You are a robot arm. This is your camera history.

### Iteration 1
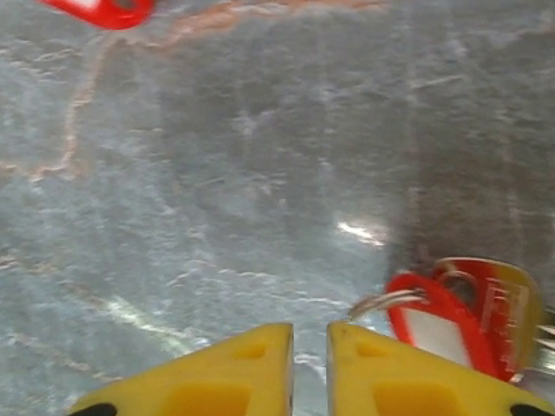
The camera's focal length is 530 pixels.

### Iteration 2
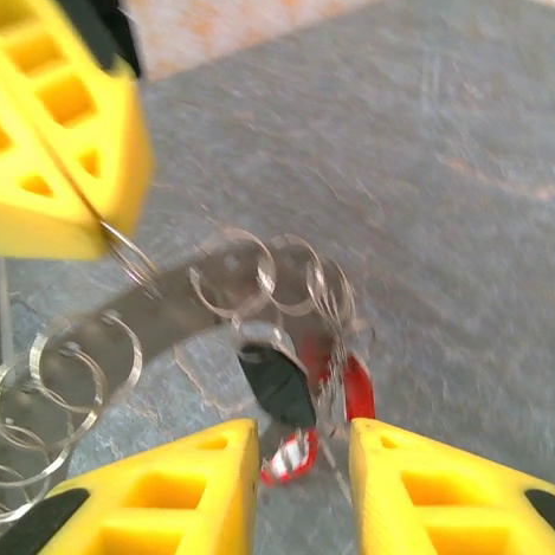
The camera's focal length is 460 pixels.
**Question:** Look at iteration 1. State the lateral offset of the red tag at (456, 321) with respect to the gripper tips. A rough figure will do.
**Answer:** 0.03 m right

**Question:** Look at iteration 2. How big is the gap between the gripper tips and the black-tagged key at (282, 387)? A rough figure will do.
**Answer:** 0.05 m

